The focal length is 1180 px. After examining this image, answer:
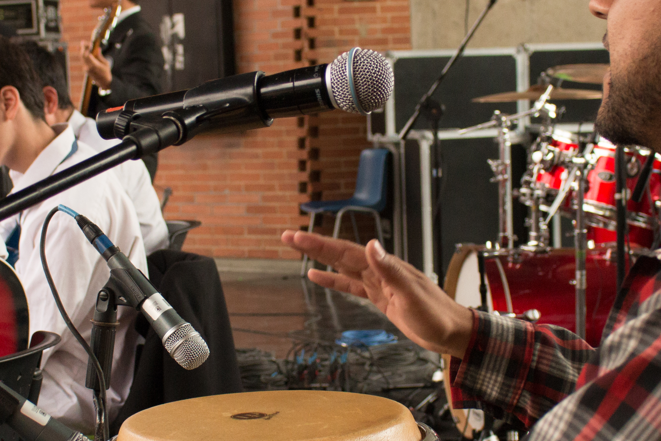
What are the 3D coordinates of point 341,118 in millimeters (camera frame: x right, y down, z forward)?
(80, -763, 8926)

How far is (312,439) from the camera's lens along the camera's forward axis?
59.1 inches

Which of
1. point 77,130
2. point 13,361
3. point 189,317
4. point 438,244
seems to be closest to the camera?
point 13,361

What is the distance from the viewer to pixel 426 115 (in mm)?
7755

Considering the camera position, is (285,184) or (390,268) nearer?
(390,268)

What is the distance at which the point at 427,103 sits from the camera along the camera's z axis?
7.12 metres

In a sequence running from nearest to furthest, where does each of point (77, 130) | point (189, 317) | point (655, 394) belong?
point (655, 394) → point (189, 317) → point (77, 130)

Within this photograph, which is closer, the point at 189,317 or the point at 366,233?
the point at 189,317

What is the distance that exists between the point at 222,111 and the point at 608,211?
12.7 ft

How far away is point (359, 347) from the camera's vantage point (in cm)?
579

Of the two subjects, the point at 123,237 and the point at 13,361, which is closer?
the point at 13,361

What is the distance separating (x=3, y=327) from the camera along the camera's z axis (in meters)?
2.53

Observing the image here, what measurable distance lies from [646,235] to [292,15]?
445cm

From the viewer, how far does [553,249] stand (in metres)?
5.13

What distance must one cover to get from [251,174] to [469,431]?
516 cm

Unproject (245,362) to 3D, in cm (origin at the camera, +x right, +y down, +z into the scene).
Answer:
(-38, 64, 526)

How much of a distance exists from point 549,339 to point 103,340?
4.05 ft

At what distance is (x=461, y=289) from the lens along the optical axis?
4.95 m

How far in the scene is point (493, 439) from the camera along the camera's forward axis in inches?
171

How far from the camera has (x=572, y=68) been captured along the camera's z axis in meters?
5.11

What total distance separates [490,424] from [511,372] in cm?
282

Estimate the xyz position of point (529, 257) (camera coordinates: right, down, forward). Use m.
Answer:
(0.77, 0.15, 4.58)

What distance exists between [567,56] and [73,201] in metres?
5.92
